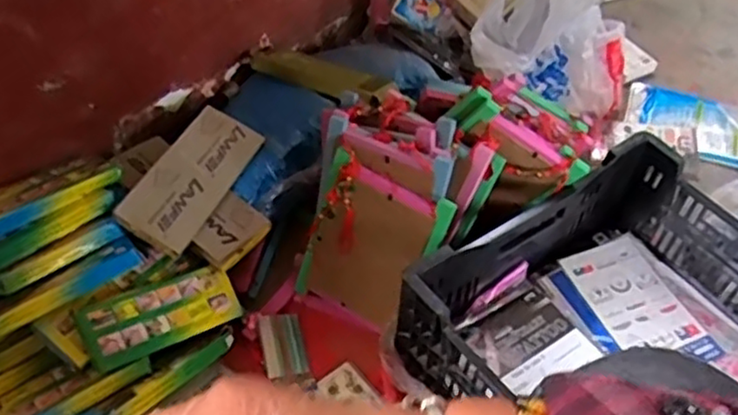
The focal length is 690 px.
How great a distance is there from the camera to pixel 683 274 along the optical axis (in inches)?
36.52

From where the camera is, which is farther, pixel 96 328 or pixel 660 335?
pixel 660 335

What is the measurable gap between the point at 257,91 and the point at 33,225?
389 millimetres

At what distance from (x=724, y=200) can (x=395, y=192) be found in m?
0.475

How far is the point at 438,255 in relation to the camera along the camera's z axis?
753 mm

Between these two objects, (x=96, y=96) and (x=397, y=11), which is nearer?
(x=96, y=96)

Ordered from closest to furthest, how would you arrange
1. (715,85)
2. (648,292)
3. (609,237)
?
(648,292)
(609,237)
(715,85)

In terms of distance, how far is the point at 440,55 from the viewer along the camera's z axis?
114.1 cm

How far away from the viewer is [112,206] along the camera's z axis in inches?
31.42

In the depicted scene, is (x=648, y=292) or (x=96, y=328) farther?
(x=648, y=292)

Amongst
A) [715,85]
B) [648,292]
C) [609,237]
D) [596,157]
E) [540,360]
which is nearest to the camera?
[540,360]

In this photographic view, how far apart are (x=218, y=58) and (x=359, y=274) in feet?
1.258

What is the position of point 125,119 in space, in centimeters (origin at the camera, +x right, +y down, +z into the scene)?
(-31.4, -11.4, 88.8)

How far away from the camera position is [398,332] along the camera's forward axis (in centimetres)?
83.1

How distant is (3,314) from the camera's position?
718mm

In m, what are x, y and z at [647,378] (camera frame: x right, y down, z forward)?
(0.144, 0.088, 0.357)

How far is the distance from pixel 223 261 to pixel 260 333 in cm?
11.5

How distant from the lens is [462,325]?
2.776 ft

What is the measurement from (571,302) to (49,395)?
0.631 m

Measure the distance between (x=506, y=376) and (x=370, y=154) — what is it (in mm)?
308

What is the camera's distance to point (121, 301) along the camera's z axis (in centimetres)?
75.8

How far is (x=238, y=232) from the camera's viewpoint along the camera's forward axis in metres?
0.850

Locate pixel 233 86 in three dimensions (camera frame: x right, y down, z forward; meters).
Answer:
(-0.201, -0.179, 1.018)
